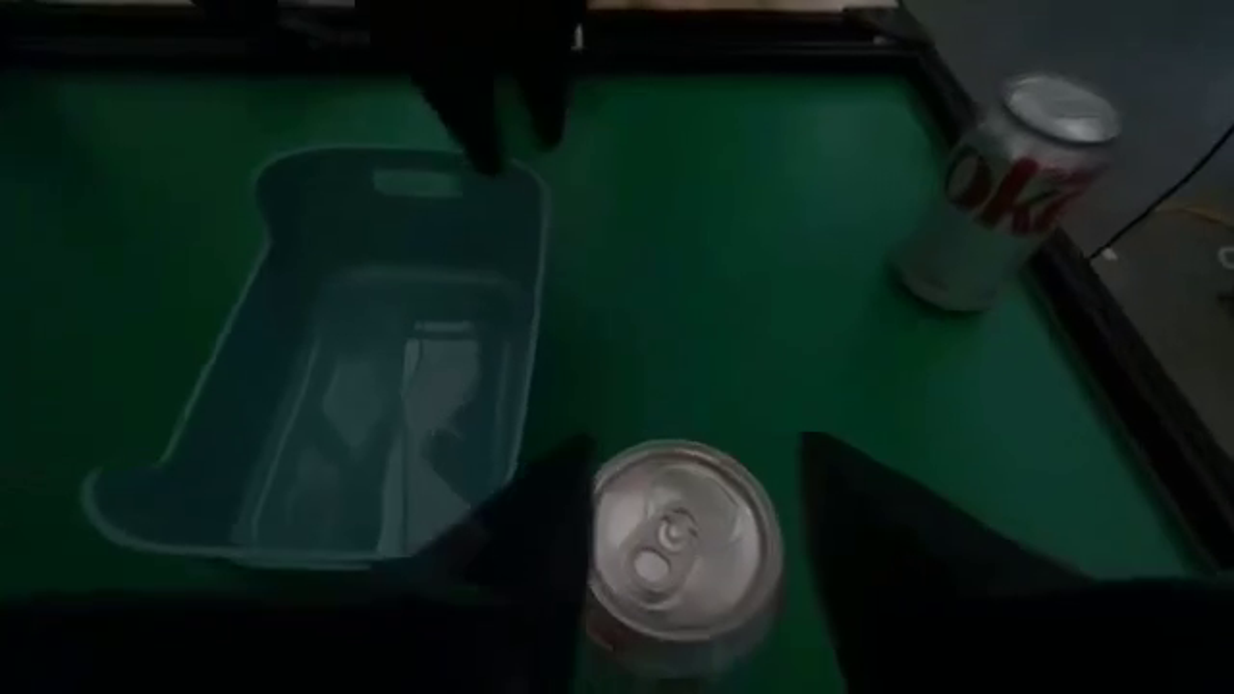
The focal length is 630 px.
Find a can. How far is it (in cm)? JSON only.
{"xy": [1030, 157], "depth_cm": 30.1}
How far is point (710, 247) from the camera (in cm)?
40.8
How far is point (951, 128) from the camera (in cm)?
48.5
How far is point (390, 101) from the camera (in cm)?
48.1
